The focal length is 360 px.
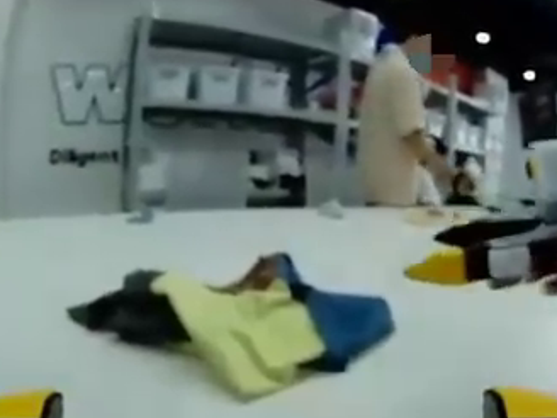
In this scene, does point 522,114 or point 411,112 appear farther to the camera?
point 522,114

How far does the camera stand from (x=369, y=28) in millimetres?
2840

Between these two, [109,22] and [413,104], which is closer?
[413,104]

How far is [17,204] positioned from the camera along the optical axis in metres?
2.149

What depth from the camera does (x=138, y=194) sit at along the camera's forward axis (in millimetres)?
2050

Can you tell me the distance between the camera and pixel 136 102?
6.383ft

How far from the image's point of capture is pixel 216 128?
2884 millimetres

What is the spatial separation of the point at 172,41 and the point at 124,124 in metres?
0.725

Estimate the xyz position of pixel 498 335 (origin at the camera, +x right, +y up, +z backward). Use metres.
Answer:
(0.267, -0.147, -0.357)

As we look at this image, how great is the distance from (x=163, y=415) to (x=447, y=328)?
328mm

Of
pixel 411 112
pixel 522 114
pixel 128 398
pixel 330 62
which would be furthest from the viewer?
pixel 330 62

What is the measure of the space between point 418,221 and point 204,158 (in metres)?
1.310

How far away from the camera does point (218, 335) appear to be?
11.23 inches

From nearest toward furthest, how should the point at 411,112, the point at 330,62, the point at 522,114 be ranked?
the point at 411,112 < the point at 522,114 < the point at 330,62

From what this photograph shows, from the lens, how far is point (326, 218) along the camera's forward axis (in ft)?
3.764

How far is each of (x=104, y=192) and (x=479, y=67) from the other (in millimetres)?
5042

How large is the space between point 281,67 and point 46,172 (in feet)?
7.098

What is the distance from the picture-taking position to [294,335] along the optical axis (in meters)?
0.318

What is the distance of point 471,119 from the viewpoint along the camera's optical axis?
4051mm

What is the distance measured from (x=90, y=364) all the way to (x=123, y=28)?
9.231 feet

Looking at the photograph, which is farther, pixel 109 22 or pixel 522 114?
pixel 109 22

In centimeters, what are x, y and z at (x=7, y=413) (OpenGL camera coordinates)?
(-7.8, -5.7, -6.9)

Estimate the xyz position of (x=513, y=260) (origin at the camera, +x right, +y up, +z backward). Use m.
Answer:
(0.174, -0.035, -0.224)
